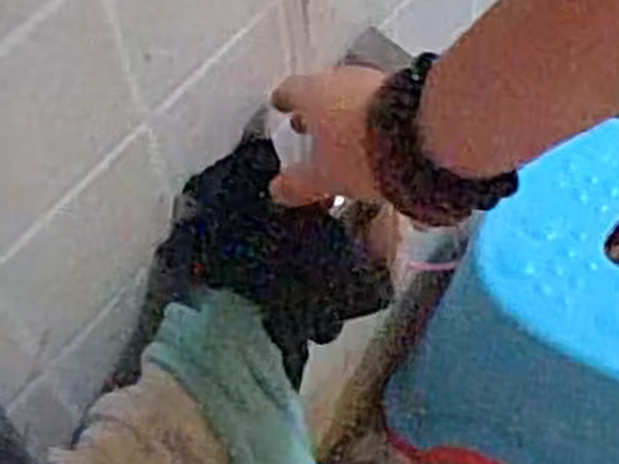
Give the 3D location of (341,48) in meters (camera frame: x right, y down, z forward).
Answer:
(0.019, -0.106, 0.639)

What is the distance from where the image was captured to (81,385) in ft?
1.98

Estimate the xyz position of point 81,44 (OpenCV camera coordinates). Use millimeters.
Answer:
(-91, -76, 458)

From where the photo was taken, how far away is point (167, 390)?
53.6 cm

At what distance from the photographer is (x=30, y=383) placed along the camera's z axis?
0.57 m

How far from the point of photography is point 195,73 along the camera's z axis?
1.751 ft

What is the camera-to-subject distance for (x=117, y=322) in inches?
23.49

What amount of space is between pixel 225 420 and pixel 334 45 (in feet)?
0.72

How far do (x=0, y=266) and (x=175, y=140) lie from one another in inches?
4.26

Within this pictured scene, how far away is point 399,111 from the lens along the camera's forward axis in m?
0.45

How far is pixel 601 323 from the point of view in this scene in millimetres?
873

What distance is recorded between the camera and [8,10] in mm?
414

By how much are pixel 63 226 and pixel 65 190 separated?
26 millimetres

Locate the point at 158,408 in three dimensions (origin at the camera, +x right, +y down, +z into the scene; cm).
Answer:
(-7.2, 8.5, 53.3)

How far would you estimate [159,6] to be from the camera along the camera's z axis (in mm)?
486
